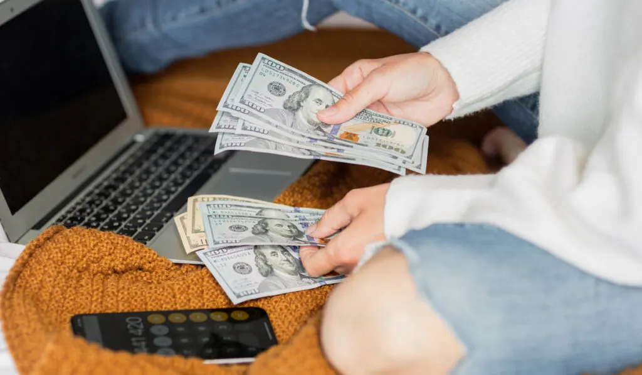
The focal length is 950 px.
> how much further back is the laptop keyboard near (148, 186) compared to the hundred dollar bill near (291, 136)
0.131 m
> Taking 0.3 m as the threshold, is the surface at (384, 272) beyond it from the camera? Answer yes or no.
Yes
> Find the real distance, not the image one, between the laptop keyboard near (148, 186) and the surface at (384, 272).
0.346 m
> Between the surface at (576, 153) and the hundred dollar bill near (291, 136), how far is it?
0.220 m
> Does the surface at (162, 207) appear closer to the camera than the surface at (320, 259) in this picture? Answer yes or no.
No
